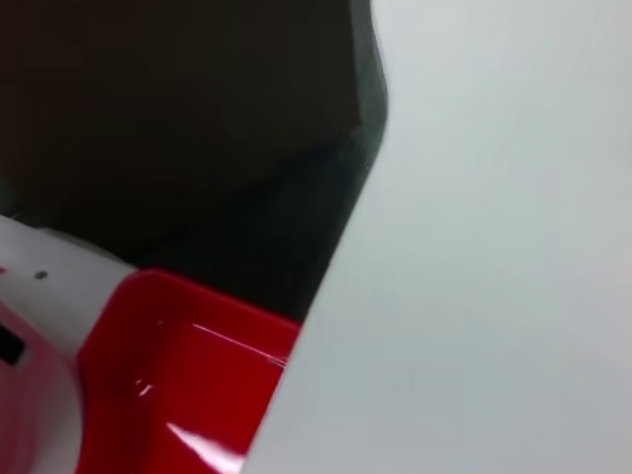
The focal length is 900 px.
Q1. What's the depth of the white table near (488,331) in this frame? [millimeters] Just the number.
A1. 231

Q2. In terms of distance from the camera, does the point at (230,458) exceed the point at (234,173)? Yes or no?
A2. no

Q3. the depth at the point at (87,49)? [millimeters] Just the number.
A3. 749

Q4. the point at (23,172) further than 390 mm from cam
Yes or no?
A4. yes

Q5. What's the range from the camera to the point at (279,213)? [millimeters] Just the number.
A5. 1050

Q6. What distance separates the point at (608,230) from the camera? [millimeters] Just the number.
A6. 238

Q7. How far back from the lens is the point at (294,418)? [millimeters] Just the number.
A7. 230

Q8. Quick check: how far is the point at (87,49) from the white table near (488,331)? [millimeters] Just the number.
A8. 592

